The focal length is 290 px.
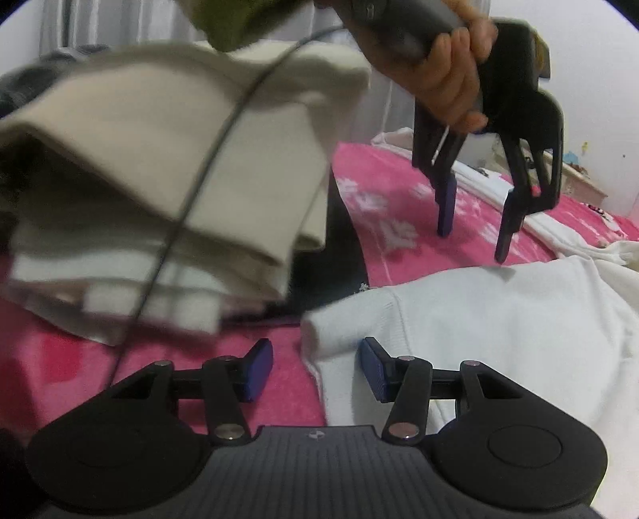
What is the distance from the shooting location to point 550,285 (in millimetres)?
221

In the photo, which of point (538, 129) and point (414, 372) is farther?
point (538, 129)

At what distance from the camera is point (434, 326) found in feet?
0.579

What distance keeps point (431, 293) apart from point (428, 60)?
14.8 centimetres

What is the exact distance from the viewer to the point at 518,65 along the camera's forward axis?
128 millimetres

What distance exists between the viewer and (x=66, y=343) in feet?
0.446

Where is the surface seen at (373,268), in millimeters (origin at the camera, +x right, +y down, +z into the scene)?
(39, -3, 212)

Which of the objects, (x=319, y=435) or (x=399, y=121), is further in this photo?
(x=399, y=121)

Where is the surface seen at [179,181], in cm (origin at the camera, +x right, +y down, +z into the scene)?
(-6.2, -4.0, 11.9)

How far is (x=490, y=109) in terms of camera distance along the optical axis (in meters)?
0.161

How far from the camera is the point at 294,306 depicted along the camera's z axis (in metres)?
0.175

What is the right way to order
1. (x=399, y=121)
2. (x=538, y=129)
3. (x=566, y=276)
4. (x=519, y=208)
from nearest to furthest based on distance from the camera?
(x=538, y=129), (x=519, y=208), (x=566, y=276), (x=399, y=121)

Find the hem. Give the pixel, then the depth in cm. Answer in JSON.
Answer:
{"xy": [320, 339], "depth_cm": 14.0}

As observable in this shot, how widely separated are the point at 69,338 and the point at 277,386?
0.463 feet

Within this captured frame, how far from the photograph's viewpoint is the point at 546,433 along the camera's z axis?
0.046 m

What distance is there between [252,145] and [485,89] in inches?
6.32

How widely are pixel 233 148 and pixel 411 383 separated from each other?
0.419 feet

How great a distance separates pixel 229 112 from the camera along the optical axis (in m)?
0.134
